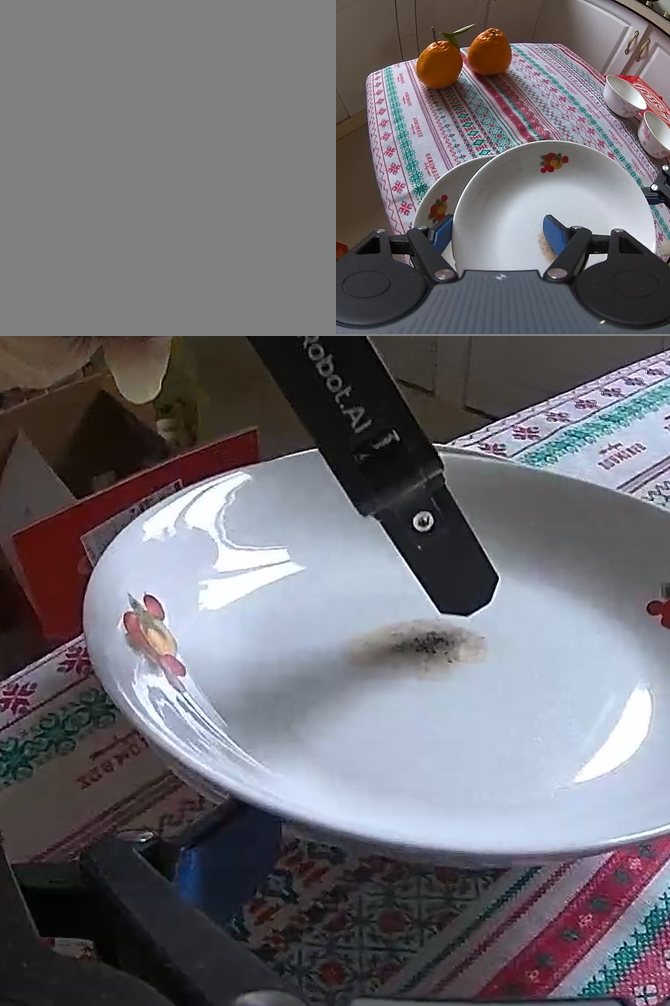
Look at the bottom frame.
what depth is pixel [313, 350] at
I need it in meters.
The camera is 0.128 meters from pixel [313, 350].
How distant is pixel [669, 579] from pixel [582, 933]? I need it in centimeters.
approx 10.0 centimeters
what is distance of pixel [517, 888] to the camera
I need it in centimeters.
About 19.6 centimeters from the camera.
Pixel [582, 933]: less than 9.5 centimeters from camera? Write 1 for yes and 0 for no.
0
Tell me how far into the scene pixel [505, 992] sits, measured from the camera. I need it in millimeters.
175 millimeters or so.
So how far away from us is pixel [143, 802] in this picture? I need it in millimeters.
Close to 223 millimeters.
